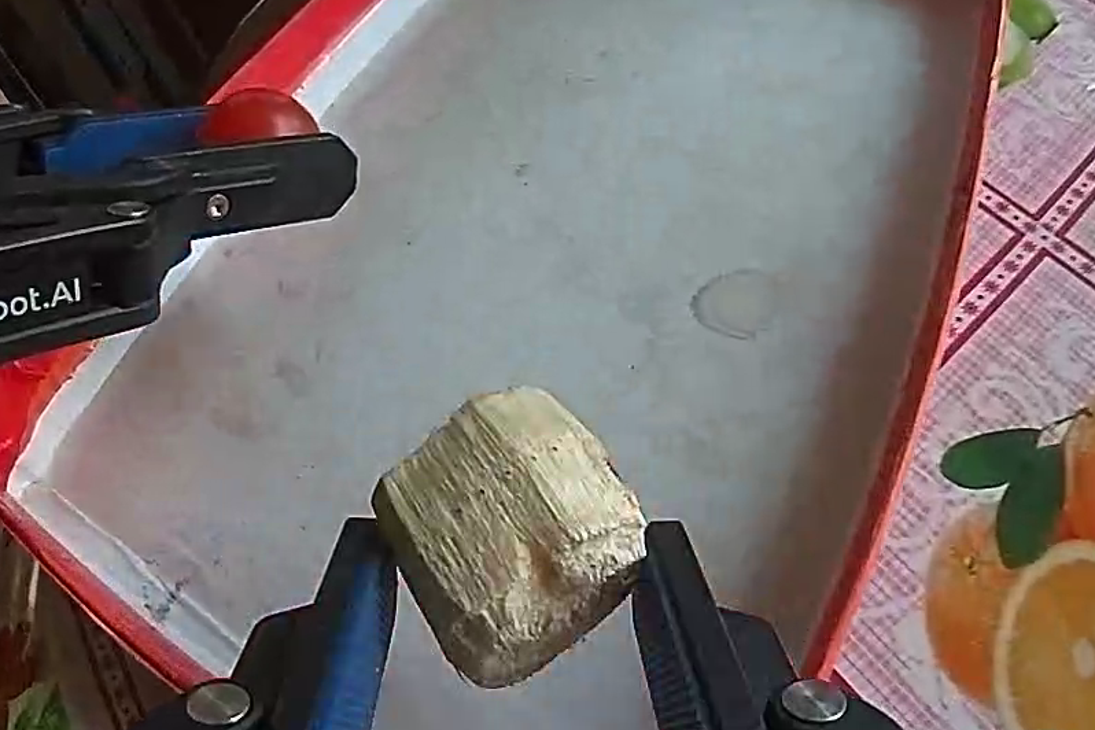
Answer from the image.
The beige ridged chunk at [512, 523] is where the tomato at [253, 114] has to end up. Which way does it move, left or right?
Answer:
right
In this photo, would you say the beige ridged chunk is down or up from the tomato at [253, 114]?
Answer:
down
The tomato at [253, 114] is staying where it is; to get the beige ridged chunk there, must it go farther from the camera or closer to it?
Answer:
farther
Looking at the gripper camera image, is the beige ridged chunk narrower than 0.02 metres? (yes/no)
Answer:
No
